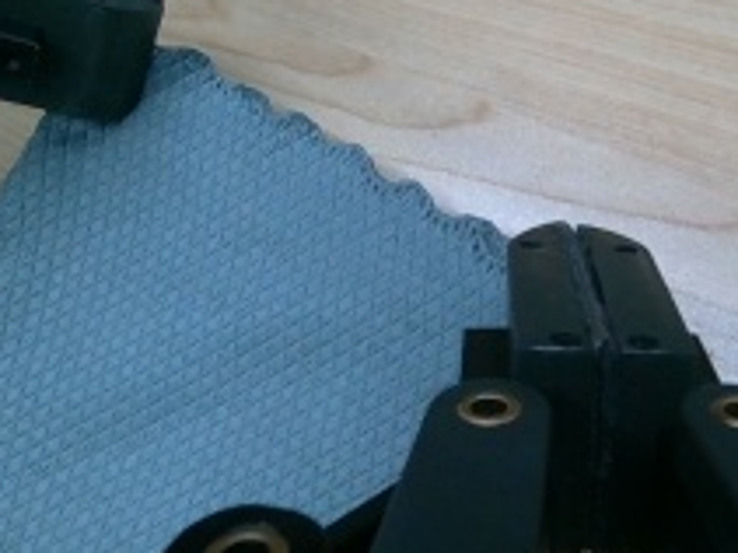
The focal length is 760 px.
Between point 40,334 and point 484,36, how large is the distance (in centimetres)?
10.9

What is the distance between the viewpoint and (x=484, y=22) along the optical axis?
17.5 cm

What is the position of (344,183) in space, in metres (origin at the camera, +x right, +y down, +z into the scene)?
(-0.004, -0.017, 0.146)

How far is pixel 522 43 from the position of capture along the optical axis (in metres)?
0.168

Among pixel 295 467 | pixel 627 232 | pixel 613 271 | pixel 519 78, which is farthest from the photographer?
pixel 519 78

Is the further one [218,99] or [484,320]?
[218,99]

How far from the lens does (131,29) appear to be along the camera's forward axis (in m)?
0.145

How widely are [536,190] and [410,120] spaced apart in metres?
0.035

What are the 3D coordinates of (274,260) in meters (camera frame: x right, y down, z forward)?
(-0.015, -0.003, 0.136)

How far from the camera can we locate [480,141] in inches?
6.24

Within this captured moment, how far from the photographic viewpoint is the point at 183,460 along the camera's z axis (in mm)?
118

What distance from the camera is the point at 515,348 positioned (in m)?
0.073

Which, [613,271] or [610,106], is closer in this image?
[613,271]

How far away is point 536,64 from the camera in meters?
0.164

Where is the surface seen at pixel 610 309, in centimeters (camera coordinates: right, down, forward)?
(2.5, 0.4, 7.8)

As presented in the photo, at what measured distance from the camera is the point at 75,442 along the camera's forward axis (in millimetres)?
123

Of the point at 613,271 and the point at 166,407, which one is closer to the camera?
the point at 613,271

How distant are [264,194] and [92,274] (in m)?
0.032

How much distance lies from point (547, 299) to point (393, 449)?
1.56 inches

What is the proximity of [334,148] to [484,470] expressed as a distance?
0.101 m

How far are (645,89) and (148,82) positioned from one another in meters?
0.101

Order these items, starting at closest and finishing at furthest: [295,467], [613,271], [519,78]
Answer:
[613,271] → [295,467] → [519,78]

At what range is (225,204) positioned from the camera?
144 mm
